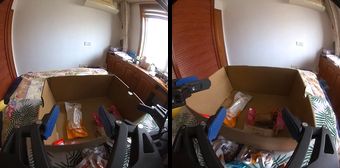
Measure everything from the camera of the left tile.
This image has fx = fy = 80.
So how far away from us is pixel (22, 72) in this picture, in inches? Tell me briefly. The z-distance from the camera to pixel (22, 72) is 64.0 inches.
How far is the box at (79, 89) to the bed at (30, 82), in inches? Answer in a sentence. distance from the box at (79, 89) to the bed at (30, 82) is roughly 31.4 inches
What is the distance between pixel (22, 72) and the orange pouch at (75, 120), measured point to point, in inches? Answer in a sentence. The real-world distance between pixel (22, 72) and the orange pouch at (75, 120) is approximately 85.2 inches.
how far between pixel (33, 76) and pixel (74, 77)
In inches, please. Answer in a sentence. The actual distance between pixel (33, 76) and pixel (74, 77) is close to 36.8 inches.
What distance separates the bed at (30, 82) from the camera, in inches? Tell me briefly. The depth of the bed at (30, 82) is 32.3 inches.
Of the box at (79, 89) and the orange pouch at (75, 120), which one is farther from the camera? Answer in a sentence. Of the orange pouch at (75, 120) and the box at (79, 89), the one with the larger depth is the box.
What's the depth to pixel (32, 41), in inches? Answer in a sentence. In this image, the depth of pixel (32, 41) is roughly 53.0 inches.
